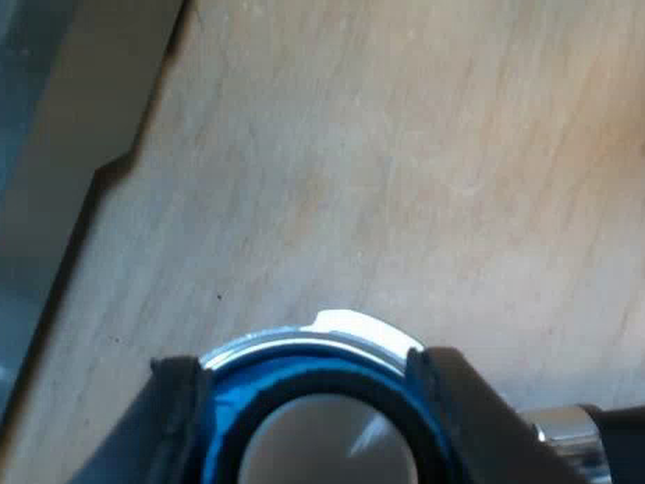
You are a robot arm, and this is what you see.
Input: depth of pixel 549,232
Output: 21.0 cm.
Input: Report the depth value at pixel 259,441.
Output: 8.4 cm.
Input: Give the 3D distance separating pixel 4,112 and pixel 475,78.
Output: 11.9 cm.
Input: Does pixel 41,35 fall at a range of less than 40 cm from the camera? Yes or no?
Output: Yes.
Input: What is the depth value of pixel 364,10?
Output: 23.0 cm.
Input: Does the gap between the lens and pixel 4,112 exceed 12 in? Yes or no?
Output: No.
